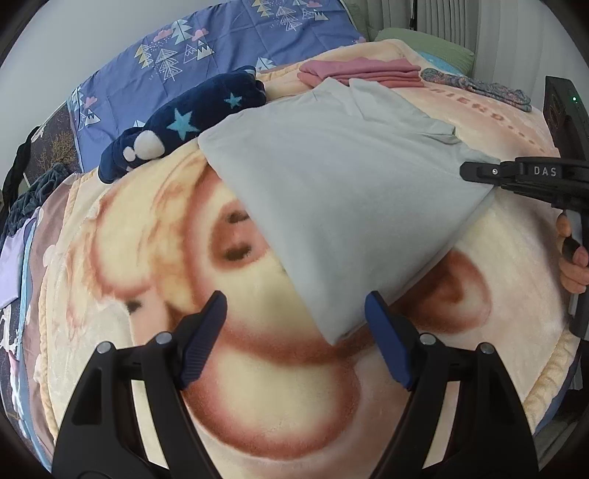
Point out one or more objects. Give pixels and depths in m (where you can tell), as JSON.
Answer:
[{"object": "grey shirt", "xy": [342, 192], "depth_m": 0.175}, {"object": "navy star fleece", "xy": [191, 122], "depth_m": 0.308}, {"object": "patterned cloth", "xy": [479, 87]}, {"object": "blue tree-print pillow", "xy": [206, 70], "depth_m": 0.716}, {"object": "big peach cartoon blanket", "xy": [258, 398], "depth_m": 0.117}]

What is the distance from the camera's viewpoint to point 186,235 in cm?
20.9

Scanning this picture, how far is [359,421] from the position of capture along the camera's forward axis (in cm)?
9.9

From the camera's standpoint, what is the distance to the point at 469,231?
15.7 centimetres

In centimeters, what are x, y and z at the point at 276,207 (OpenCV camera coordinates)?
(-1.4, -2.0, 17.7)

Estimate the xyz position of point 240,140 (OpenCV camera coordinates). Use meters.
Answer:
(-0.067, -0.114, 0.256)

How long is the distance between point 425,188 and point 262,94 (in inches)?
11.97

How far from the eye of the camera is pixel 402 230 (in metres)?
0.148

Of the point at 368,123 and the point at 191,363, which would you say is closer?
the point at 191,363

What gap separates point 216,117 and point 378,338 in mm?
360

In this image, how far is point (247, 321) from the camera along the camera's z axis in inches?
5.99

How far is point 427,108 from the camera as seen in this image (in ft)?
0.835

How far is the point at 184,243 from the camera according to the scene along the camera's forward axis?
0.202m

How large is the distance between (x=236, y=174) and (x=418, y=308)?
201 millimetres

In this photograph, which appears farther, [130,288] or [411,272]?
[130,288]

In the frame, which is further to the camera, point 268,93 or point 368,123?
point 268,93

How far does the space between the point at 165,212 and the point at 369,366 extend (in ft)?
0.831

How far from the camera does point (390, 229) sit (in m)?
0.150
